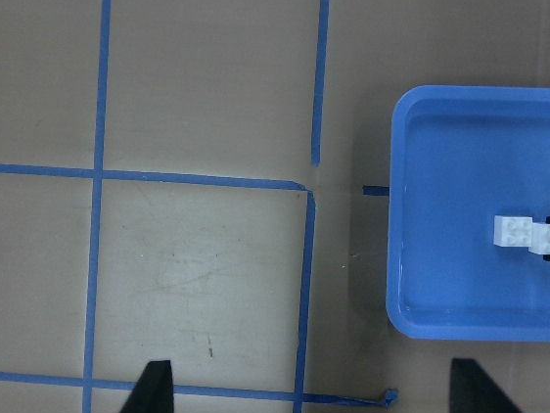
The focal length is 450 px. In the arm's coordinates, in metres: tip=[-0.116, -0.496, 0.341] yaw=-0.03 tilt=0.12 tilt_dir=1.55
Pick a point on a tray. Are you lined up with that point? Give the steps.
Tray: pixel (491, 332)
Spot straight below the gripper: (293, 253)
Error right in the picture ~ 0.209 m
Error up in the picture ~ -0.086 m
Picture right, in the arm's axes = (cos(yaw), sin(yaw)) = (cos(-0.03), sin(-0.03)) = (1.000, -0.030)
Picture up, in the arm's axes = (-sin(yaw), cos(yaw)) = (0.030, 1.000)
Move = error right * picture right + error up * picture up = 0.209 * (1.000, -0.030) + (-0.086) * (0.030, 1.000) = (0.206, -0.092) m
Target = tip + move = (-0.116, -0.496) + (0.206, -0.092) = (0.090, -0.588) m
Distance to move = sqrt(0.206**2 + (-0.092)**2) = 0.226 m
Lined up (within 0.02 m)? 0.226 >= 0.02, so no
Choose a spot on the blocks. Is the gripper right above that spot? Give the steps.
Blocks: pixel (527, 234)
Spot straight below the gripper: (293, 253)
Error right in the picture ~ 0.250 m
Error up in the picture ~ 0.017 m
Picture right, in the arm's axes = (cos(yaw), sin(yaw)) = (cos(-0.03), sin(-0.03)) = (1.000, -0.030)
Picture up, in the arm's axes = (-sin(yaw), cos(yaw)) = (0.030, 1.000)
Move = error right * picture right + error up * picture up = 0.250 * (1.000, -0.030) + 0.017 * (0.030, 1.000) = (0.251, 0.010) m
Target = tip + move = (-0.116, -0.496) + (0.251, 0.010) = (0.135, -0.486) m
Distance to move = sqrt(0.251**2 + 0.010**2) = 0.251 m
Lined up (within 0.02 m)? 0.251 >= 0.02, so no
